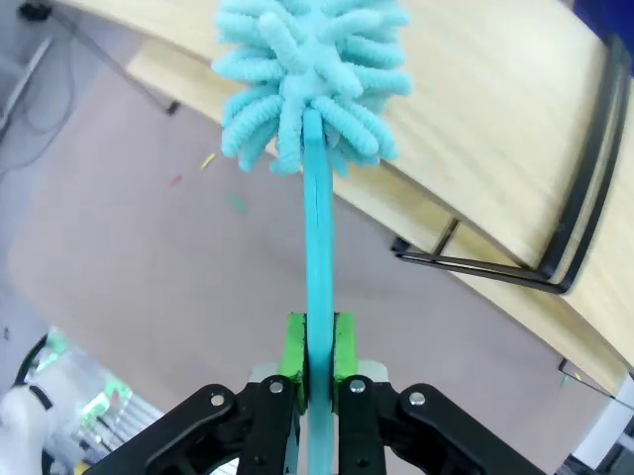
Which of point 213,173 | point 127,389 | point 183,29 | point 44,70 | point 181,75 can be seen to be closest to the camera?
point 183,29

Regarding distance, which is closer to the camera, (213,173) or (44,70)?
(213,173)

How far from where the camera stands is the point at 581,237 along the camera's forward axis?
15.6 cm

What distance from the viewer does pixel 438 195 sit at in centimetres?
17.4

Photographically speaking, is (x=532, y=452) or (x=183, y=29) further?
(x=532, y=452)

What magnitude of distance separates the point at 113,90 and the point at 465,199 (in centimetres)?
58.2

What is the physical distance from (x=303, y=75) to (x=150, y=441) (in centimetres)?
11.8

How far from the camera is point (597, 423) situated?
996mm

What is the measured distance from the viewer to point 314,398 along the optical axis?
12.2 centimetres

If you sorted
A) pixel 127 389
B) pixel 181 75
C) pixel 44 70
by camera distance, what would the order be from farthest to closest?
pixel 44 70
pixel 127 389
pixel 181 75

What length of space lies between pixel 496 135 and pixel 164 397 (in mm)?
585

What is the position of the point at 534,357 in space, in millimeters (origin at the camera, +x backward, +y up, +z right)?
(-530, -202, 385)

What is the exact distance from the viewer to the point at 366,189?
357 mm

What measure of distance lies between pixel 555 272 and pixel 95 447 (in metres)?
0.964

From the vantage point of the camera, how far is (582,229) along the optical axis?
0.156 meters

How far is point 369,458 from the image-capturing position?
74 millimetres

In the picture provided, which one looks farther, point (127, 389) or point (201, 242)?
point (127, 389)

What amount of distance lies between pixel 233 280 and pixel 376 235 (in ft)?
0.726

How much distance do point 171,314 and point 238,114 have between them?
467 mm

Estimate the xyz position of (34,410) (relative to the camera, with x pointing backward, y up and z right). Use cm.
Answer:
(-43.4, -29.1, -49.5)

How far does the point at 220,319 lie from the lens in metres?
0.518

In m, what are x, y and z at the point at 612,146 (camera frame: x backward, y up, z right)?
(-0.156, 0.058, 0.177)

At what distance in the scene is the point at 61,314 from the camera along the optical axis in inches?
20.05
